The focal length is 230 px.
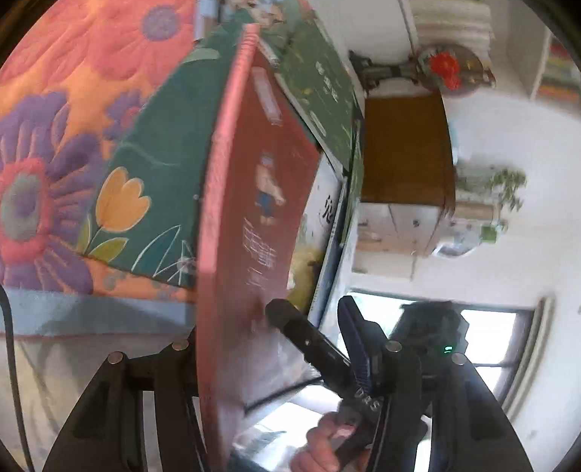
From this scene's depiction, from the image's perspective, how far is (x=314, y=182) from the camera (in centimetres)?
24.5

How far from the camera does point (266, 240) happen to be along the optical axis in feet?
0.55

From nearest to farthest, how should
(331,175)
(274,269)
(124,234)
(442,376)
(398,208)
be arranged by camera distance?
(442,376) → (124,234) → (274,269) → (331,175) → (398,208)

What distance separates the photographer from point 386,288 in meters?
1.71

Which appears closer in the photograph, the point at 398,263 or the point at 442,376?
the point at 442,376

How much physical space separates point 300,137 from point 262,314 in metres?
0.16

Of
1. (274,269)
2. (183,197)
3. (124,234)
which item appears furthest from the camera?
(274,269)

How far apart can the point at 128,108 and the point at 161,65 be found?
0.04 m

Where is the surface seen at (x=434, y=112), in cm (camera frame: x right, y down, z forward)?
(40.6, -35.0, 49.5)

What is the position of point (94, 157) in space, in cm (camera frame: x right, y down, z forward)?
(-8.7, -3.6, 7.2)

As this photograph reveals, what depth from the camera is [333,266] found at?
1.011 feet

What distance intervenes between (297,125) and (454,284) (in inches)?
70.31

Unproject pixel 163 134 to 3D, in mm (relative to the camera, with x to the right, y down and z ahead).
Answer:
(-67, -54, 101)

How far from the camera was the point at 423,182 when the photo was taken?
49.4cm

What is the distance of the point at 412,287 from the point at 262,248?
1.77m

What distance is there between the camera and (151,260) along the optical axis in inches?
4.14

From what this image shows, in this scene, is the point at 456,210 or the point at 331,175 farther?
the point at 456,210

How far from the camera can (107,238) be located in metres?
0.08

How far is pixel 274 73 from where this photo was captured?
0.529ft

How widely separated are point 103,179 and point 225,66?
0.358 feet

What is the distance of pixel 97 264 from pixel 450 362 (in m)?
0.15

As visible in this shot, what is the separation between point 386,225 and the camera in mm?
774

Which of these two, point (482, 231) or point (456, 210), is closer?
point (456, 210)
